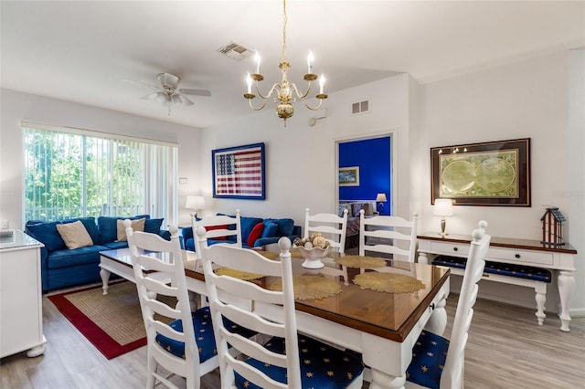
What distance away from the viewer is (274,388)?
1.02 metres

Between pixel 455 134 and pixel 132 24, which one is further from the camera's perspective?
pixel 455 134

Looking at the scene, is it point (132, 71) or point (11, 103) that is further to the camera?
point (11, 103)

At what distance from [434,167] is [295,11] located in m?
2.41

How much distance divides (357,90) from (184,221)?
4.17 m

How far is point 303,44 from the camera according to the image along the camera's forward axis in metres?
2.66

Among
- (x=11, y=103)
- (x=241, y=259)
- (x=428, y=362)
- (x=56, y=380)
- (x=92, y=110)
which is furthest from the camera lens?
(x=92, y=110)

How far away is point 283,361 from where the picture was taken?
0.99m

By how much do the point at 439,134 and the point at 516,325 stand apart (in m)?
2.14

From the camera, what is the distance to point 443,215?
10.3ft

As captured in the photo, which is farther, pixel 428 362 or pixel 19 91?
pixel 19 91

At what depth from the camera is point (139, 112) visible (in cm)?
493

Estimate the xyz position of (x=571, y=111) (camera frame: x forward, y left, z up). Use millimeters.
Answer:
(2721, -2704, 801)

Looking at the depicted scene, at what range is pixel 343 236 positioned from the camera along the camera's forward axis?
2477 mm

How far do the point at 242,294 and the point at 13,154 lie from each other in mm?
4719

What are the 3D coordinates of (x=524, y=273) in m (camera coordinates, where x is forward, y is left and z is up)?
(2.58, -2.13, -0.73)

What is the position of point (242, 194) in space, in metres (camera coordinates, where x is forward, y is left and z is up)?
(5.23, 0.93, -0.01)

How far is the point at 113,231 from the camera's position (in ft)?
14.7

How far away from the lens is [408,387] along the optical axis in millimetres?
1253

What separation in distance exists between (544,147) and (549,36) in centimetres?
102

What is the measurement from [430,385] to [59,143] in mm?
5451

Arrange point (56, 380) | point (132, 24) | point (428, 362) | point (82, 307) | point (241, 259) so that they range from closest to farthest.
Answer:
point (241, 259)
point (428, 362)
point (56, 380)
point (132, 24)
point (82, 307)

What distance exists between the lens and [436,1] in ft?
6.81
